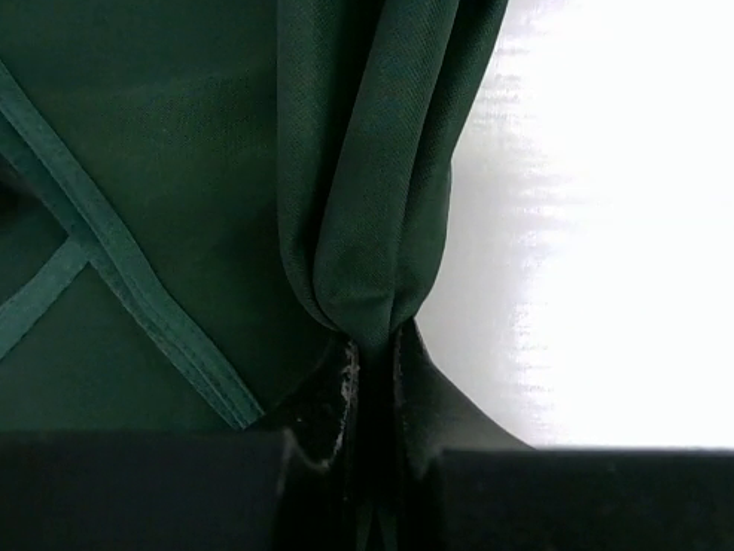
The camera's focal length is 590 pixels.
The actual distance between the napkin seen at (390, 195) and point (27, 390) is close to 4.9 inches.
Point (693, 152) appears at a camera distance of 5.3 inches.
In this image, the depth of the napkin seen at (390, 195) is roughly 4.7 inches.
For point (505, 33) versus point (27, 390), closer to the camera is point (505, 33).
